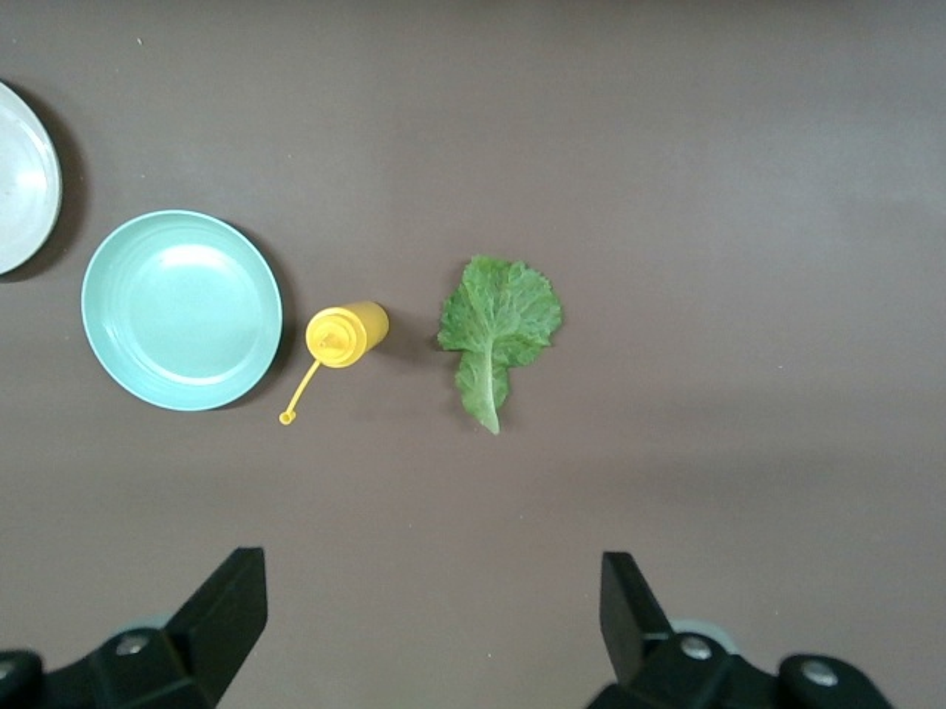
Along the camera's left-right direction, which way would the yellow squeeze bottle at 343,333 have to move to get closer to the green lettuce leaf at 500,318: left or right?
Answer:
right
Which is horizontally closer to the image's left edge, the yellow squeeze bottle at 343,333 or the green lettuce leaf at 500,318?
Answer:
the yellow squeeze bottle
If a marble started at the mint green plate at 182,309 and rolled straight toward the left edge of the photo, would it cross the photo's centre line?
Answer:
no
